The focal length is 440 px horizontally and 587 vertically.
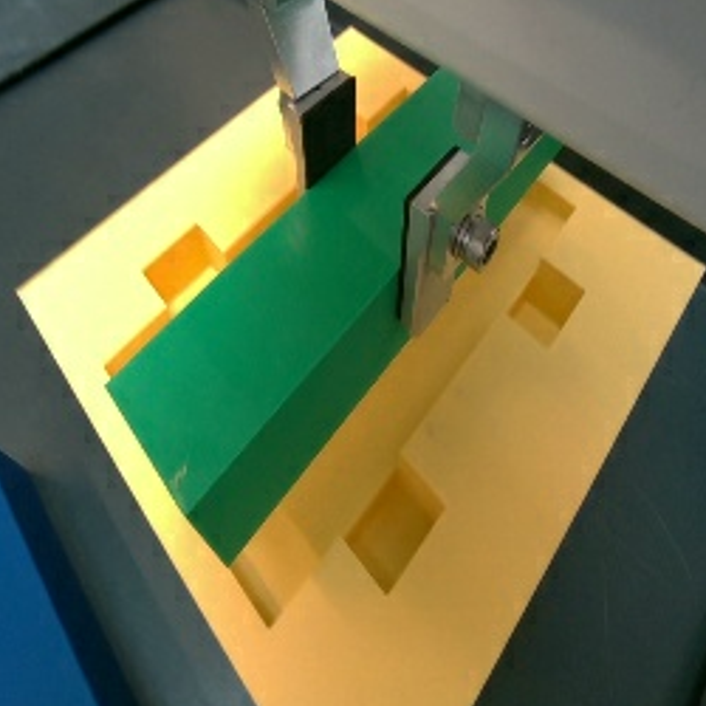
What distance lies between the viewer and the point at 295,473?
129 mm

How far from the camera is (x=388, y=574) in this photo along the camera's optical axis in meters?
0.177

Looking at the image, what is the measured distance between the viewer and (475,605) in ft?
0.487

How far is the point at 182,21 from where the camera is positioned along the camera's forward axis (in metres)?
0.397

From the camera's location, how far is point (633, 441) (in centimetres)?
22.7

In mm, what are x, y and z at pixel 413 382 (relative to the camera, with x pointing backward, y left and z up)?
(-195, -27, -10)

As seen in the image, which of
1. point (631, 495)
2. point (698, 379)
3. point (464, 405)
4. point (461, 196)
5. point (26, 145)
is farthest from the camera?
point (26, 145)

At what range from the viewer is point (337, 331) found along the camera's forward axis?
115 mm

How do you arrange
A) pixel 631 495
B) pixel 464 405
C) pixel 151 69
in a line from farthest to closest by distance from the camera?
1. pixel 151 69
2. pixel 631 495
3. pixel 464 405

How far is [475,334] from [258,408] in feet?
0.420

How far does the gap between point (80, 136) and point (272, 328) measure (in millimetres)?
314

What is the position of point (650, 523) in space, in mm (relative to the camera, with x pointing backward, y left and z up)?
(-211, -143, -61)

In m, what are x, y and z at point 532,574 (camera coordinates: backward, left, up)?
(-0.152, -0.062, -0.057)

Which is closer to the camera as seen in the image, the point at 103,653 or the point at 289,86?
the point at 289,86

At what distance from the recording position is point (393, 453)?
0.598 feet

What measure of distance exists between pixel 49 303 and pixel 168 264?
2.15 inches

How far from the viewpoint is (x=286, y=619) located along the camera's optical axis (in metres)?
0.148

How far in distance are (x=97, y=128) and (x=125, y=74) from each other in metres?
0.052

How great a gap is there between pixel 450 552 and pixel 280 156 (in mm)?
175

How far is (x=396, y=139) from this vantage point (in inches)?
5.76

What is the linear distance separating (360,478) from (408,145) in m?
0.097

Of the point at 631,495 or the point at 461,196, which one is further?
the point at 631,495

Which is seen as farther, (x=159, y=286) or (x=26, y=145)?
(x=26, y=145)
